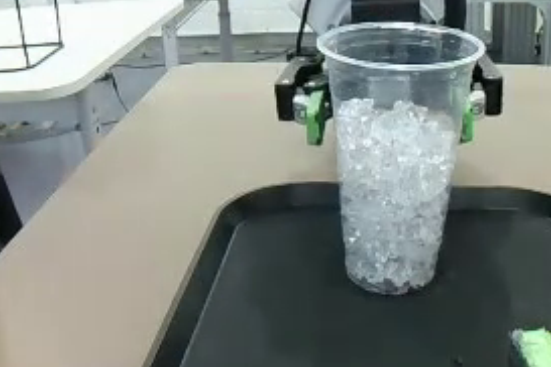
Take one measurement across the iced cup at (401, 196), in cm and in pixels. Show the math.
True size: about 15.9 cm
Endpoints: (401, 25), (401, 293)
Size in pixels = 293 - 25 = 268 px
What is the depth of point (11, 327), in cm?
40.4
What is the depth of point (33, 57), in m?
0.985
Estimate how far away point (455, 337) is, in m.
0.391
